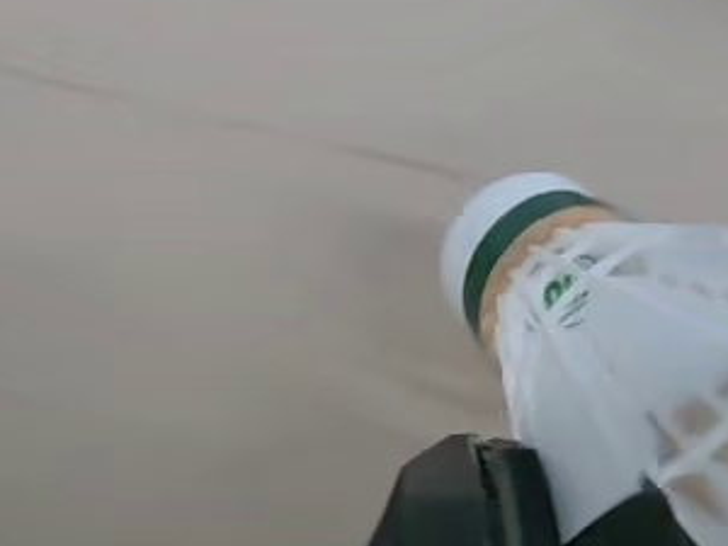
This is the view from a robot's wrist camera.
Q1. Need the camera-distance difference: pixel [226, 117] minus pixel [445, 445]. (in cm) Digits only.
A1. 12.4

Q2. Could you estimate how far pixel [411, 387] is from the camera in cm? Digits only.
A2. 13.8

Q3. What distance separates pixel [724, 416] from the camera in cm? Digits only.
A3. 11.3

Q4. Work out how far pixel [445, 445] is from pixel [522, 294]. (in cm) Digits only.
A4. 3.7

Q5. Guess how far pixel [440, 171] is from the lens. (in cm) Digits only.
A5. 19.6

Q6. Range to pixel [336, 173] in cm? Digits only.
A6. 19.1

